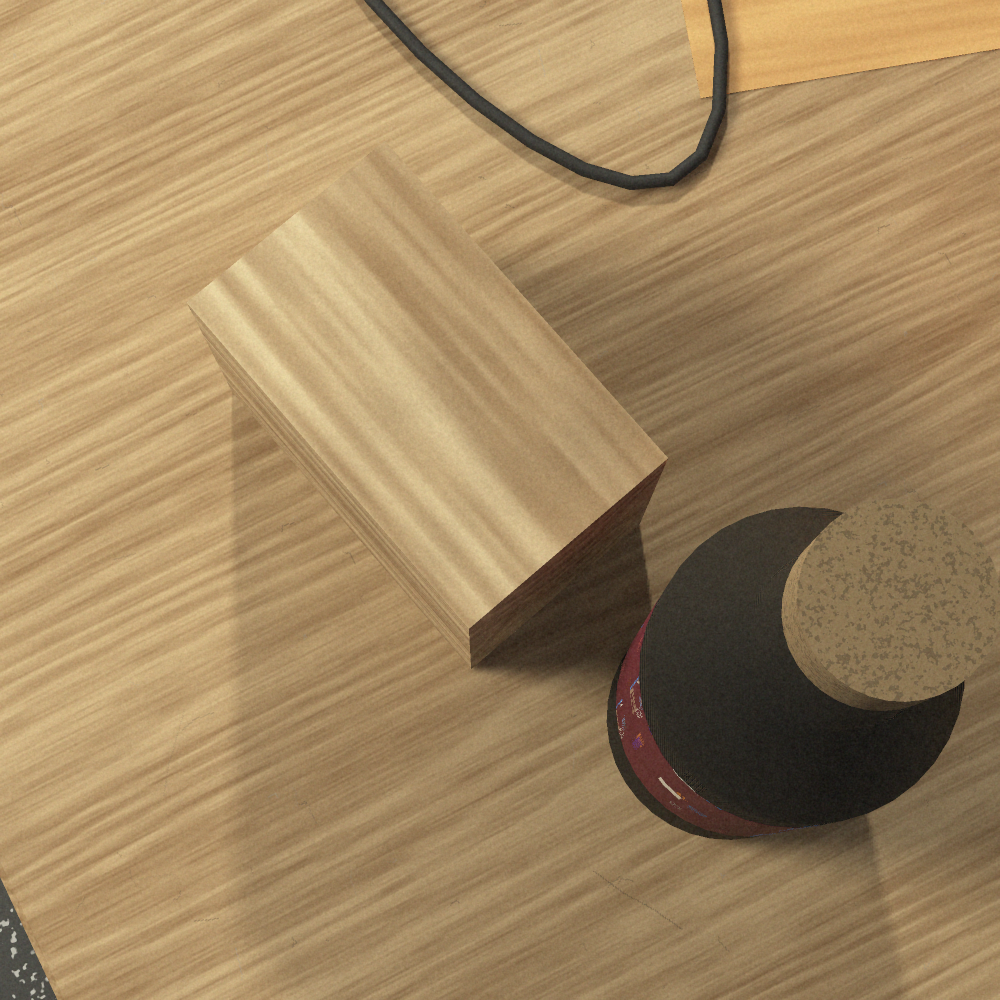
Estimate the real-world distance between the block at (428, 403) and the bottle at (803, 667). Answer in inches. 6.3
Estimate the real-world distance between the spot at (737, 689) and the spot at (474, 624). Answer in inches. 3.8
Estimate the real-world distance between the spot at (595, 245) and the spot at (38, 66). Answer in inches. 6.1
Estimate the real-world distance between the spot at (623, 352) and the spot at (600, 513). Answer in inches. 4.1
Say how much deeper the spot at (595, 245) sits than the spot at (600, 513). Answer in inches. 4.0
Depth to the bottle at (803, 667), please. Answer in inches. 13.0
